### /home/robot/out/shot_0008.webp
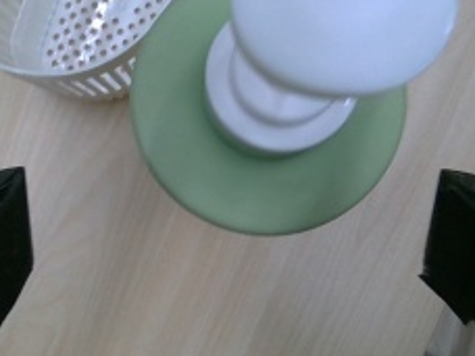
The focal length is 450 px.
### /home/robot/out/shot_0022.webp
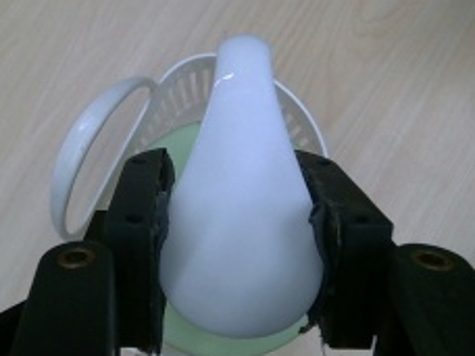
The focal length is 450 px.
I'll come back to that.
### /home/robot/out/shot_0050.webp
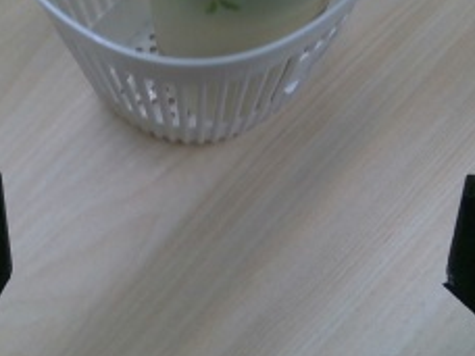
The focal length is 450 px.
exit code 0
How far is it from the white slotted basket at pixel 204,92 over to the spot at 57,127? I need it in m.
0.111 m

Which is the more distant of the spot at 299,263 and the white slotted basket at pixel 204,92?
the spot at 299,263

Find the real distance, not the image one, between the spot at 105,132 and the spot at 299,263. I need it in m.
0.125 m

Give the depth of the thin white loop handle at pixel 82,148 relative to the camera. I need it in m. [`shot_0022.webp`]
0.174 m

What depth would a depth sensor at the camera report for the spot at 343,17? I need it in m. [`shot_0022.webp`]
0.353 m

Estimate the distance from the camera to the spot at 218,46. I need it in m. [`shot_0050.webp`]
0.194 m

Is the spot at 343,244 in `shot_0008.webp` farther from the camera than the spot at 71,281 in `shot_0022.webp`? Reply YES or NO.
YES

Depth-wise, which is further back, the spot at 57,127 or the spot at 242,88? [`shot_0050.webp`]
the spot at 57,127

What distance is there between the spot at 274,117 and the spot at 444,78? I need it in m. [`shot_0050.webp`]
0.101 m

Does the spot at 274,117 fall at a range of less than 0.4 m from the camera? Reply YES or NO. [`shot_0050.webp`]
YES

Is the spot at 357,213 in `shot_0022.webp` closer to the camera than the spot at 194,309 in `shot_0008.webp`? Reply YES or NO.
YES

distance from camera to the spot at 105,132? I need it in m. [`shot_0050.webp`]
0.245 m

